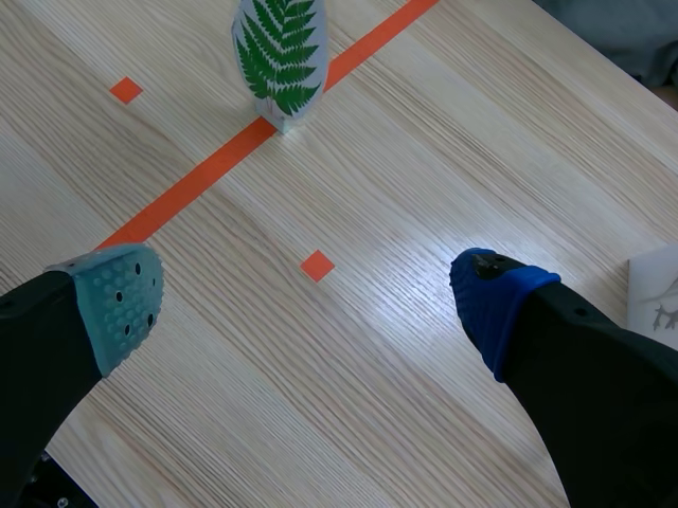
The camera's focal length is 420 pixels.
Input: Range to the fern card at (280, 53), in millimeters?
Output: Close to 287 millimeters.
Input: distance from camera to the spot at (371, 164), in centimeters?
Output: 36 centimeters from the camera.
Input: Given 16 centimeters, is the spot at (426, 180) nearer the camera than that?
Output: no
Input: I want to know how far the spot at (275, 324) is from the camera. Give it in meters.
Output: Maybe 0.31 meters.
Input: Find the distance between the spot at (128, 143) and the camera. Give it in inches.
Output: It's 13 inches away.
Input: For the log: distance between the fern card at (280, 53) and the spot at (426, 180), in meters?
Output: That's roughly 0.16 meters.
